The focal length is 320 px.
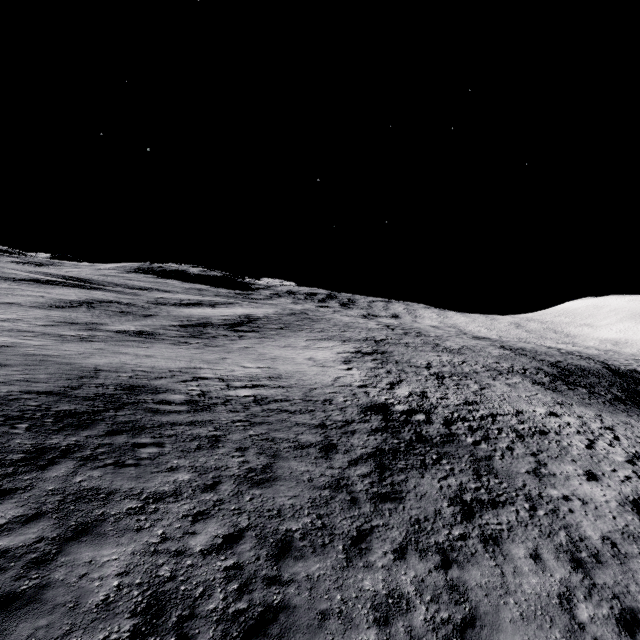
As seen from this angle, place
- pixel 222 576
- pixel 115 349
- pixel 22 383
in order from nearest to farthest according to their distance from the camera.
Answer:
pixel 222 576 < pixel 22 383 < pixel 115 349

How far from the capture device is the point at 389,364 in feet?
108

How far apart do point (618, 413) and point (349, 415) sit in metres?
25.9

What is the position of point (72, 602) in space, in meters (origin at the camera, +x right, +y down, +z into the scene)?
(-3.96, 4.52, 5.12)

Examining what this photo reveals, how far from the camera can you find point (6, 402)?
1068 centimetres

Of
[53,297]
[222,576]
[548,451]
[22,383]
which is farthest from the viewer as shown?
[53,297]

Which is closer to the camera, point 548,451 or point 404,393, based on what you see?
point 548,451

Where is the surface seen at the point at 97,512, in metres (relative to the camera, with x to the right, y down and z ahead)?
(-4.87, 4.22, 7.01)

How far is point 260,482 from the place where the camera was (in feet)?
31.2

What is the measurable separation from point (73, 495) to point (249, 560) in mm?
4313

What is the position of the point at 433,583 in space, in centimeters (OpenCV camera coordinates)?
(259, 602, 731)

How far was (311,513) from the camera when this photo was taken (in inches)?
341

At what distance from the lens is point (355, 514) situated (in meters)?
9.11

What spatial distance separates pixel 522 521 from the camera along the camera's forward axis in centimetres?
1034

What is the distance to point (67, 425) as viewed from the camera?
1018 cm

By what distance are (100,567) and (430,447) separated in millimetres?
12848

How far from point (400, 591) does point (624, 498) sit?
470 inches

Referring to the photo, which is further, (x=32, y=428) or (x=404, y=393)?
(x=404, y=393)

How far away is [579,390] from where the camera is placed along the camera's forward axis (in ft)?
111

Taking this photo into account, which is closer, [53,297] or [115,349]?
[115,349]

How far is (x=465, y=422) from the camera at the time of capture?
18734 mm

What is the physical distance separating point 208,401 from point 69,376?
6.11 metres

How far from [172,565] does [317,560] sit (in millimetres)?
3035
